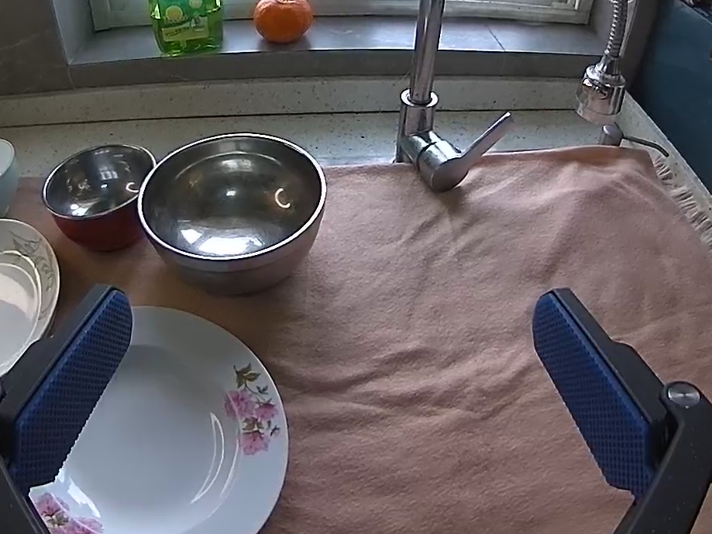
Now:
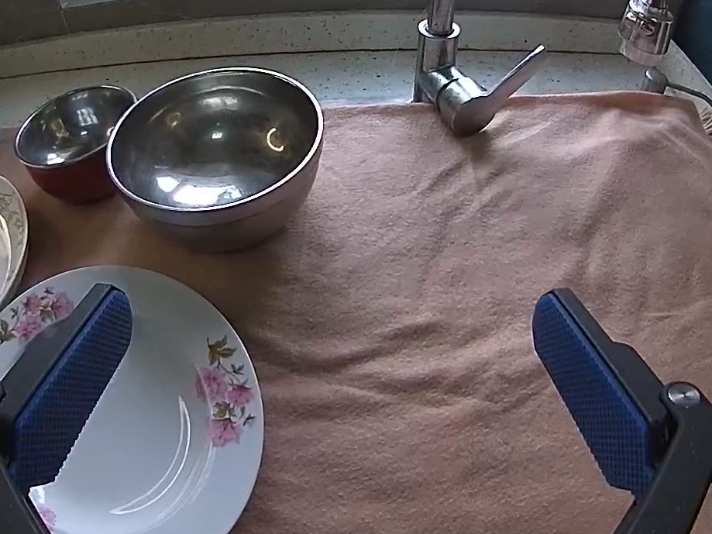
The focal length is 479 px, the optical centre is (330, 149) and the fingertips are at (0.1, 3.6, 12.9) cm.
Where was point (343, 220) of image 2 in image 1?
[340, 266]
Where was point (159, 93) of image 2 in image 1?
[179, 155]
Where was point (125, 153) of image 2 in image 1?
[150, 208]
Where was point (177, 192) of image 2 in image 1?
[202, 243]
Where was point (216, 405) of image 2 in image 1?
[245, 421]
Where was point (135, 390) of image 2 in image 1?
[169, 409]
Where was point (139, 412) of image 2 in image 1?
[175, 427]
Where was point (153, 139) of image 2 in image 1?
[173, 196]
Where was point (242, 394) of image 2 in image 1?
[268, 410]
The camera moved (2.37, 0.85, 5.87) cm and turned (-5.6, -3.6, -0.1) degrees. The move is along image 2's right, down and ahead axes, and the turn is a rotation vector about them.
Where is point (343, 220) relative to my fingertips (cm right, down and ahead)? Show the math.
Same point in image 1: (340, 266)
Lens distortion: small
Corrected for the turn = (340, 266) rotated by (5.6, 3.6, 0.1) degrees = (370, 218)
Disparity in x = 370 − 343 = 27 px
Pixels from centre = 370 − 330 = 40 px
Depth = (focal length × move right − pixels from centre × move ahead) / disparity = (479 × 2.37 − 40 × 5.87) / 27 = (1135.23 − 234.8) / 27 = 900.43 / 27 = 33.3 cm
Right of the camera = (x − centre x) × depth / focal length = (343 − 330) × 33.3 / 479 = 0.9 cm
Down from the camera = (y − centre y) × depth / focal length = (220 − 149) × 33.3 / 479 = 4.9 cm
Offset = (right, down, depth) − fingertips = (0.9, 4.9, 33.3) − (0.1, 3.6, 12.9) = (0.8, 1.3, 20.4) cm
Would the fingertips close on that exact spot? no
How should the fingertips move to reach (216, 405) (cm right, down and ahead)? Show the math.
Same point in image 1: (245, 421)
Lens distortion: large, but it has little effect on this depth
Corrected for the turn = (245, 421) rotated by (5.6, 3.6, 0.1) degrees = (279, 360)
Disparity in x = 279 − 216 = 63 px
Pixels from centre = 279 − 330 = -51 px
Depth = (focal length × move right − pixels from centre × move ahead) / disparity = (479 × 2.37 − (-51) × 5.87) / 63 = (1135.23 − (-299.37)) / 63 = 1434.6 / 63 = 22.8 cm
Right of the camera ≈ -6.2 cm
Down from the camera ≈ 13.9 cm
Offset = (right, down, depth) − fingertips = (-6.2, 13.9, 22.8) − (0.1, 3.6, 12.9) = (-6.3, 10.3, 9.9) cm
Would the fingertips close on that exact spot? no
